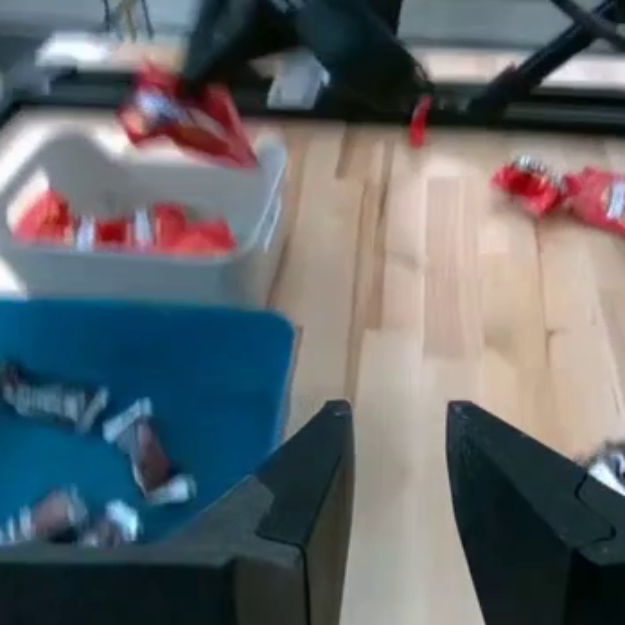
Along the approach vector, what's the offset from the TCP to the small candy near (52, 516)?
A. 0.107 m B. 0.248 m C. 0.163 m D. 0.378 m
C
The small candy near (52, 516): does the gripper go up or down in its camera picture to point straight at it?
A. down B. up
A
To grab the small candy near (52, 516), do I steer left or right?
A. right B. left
B
